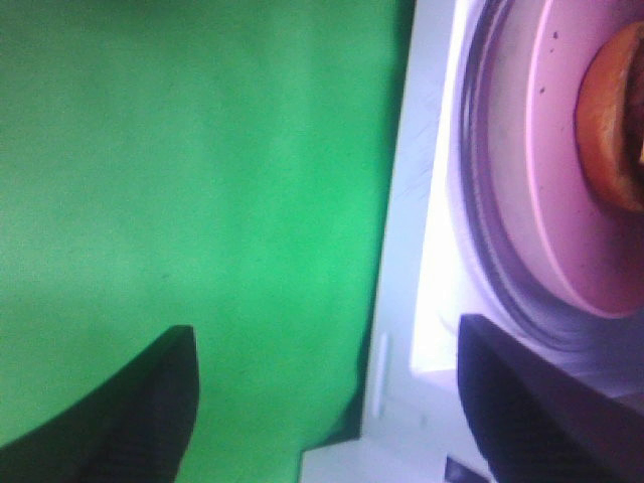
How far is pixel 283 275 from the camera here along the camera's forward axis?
238mm

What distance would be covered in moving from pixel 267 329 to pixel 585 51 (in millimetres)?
229

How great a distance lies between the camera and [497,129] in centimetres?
22.3

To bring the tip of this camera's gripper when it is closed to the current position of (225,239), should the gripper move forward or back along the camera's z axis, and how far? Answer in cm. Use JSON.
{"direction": "forward", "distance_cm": 10.0}

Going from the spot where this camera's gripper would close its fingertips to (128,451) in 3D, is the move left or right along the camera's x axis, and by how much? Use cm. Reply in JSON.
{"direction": "left", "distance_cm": 3.1}

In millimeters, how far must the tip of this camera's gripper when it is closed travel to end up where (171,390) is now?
36

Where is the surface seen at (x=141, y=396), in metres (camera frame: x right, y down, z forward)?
(-0.031, 0.030, 0.086)

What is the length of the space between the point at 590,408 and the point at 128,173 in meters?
0.170

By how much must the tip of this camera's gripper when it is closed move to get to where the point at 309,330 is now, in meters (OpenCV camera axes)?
(-0.007, 0.022, 0.130)

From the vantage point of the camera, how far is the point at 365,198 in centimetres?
26.4

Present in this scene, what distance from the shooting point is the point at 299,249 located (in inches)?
9.52

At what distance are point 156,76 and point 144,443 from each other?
14.9 centimetres

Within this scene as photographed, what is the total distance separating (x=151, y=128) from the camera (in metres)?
0.198

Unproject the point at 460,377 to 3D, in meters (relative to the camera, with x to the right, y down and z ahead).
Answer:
(0.030, 0.034, 0.110)

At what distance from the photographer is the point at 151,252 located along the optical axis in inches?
7.98

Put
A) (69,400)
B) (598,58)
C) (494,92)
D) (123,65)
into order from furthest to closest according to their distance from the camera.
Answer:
(598,58) → (494,92) → (123,65) → (69,400)

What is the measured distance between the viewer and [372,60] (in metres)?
0.264

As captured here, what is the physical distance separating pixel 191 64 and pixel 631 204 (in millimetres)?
246

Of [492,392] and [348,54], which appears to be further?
[348,54]

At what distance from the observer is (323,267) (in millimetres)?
251

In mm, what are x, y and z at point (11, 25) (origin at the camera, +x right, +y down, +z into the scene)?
(-104, -66, 170)

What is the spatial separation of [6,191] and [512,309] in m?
0.239

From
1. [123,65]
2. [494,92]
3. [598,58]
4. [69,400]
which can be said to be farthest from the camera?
[598,58]

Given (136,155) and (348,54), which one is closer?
(136,155)

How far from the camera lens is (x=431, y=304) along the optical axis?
242 millimetres

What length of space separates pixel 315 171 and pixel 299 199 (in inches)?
0.64

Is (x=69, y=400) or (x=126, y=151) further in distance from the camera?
(x=126, y=151)
